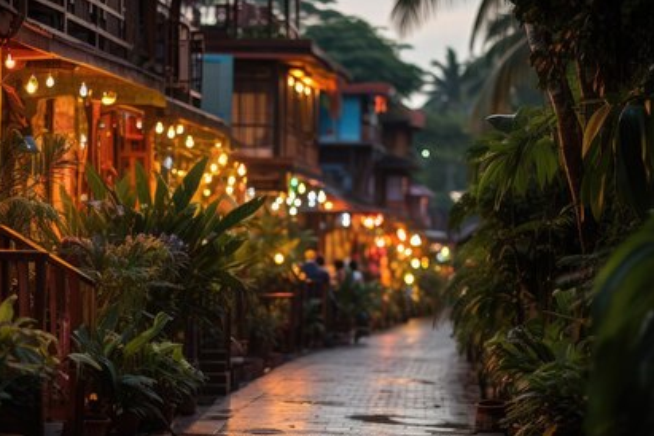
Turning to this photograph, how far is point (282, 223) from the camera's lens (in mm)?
30696

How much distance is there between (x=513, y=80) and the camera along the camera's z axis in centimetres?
3622

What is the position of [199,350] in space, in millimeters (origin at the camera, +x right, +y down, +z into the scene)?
(-1536, 1604, 20436)

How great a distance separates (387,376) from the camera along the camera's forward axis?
25551 millimetres

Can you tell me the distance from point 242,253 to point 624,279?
15.0m

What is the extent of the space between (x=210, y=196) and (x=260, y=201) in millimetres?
10945

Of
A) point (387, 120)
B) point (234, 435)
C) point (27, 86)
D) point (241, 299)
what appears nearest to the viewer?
point (234, 435)

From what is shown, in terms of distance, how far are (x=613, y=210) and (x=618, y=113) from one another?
299cm

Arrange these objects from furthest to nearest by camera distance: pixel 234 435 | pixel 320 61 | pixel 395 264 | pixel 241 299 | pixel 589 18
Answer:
pixel 395 264, pixel 320 61, pixel 241 299, pixel 234 435, pixel 589 18

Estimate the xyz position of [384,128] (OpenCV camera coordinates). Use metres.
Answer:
(2.33, -3.66, 69.38)

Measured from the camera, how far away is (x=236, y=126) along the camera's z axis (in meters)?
42.3

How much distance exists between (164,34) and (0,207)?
10993 mm

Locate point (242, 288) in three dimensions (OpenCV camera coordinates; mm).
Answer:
(-888, 746, 17861)

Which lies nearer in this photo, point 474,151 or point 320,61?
point 474,151

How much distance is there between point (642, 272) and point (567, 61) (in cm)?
753

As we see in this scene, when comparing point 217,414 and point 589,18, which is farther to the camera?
point 217,414

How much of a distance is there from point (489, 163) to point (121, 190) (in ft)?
13.8

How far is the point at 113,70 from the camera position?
1989 centimetres

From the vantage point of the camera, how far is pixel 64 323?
13.9m

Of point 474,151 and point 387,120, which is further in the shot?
point 387,120

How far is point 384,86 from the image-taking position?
198 feet

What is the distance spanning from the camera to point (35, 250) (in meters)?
13.5

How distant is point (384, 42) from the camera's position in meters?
74.0
